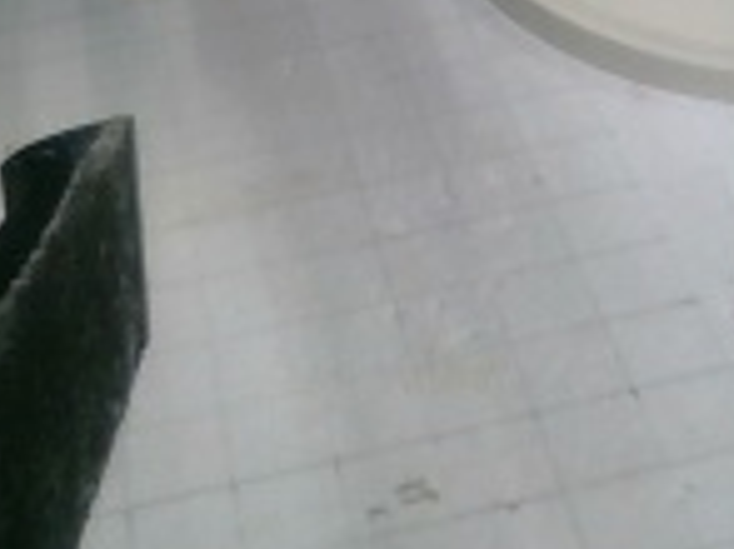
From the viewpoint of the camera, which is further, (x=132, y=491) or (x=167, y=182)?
(x=167, y=182)

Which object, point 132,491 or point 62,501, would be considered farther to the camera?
point 132,491

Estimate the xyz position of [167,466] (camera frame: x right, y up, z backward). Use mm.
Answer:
(-46, -44, -254)

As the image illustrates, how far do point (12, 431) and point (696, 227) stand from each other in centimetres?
23.7

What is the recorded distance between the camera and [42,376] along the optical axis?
8.0 centimetres

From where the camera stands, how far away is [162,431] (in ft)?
0.85

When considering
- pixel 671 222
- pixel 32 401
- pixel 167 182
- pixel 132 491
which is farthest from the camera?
pixel 167 182

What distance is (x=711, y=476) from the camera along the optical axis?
244 mm

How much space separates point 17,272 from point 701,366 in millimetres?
211

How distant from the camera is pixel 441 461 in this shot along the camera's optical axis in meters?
0.25

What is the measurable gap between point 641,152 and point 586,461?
9.5cm

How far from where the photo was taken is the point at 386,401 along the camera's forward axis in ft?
0.85

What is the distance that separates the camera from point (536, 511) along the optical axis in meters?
0.24

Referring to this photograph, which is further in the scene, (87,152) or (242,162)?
(242,162)

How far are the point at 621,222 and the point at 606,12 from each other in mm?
72

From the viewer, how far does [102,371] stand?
0.09m

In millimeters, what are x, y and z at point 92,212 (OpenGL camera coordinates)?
(-23, 5, -92)

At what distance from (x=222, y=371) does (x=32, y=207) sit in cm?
18.4

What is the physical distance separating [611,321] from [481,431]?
44mm

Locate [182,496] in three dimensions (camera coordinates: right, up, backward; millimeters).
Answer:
(-42, -49, -249)

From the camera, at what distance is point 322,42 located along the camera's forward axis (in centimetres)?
33.4

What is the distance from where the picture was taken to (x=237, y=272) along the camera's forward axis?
0.28 m

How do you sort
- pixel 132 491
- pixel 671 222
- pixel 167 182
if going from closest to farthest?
pixel 132 491 < pixel 671 222 < pixel 167 182
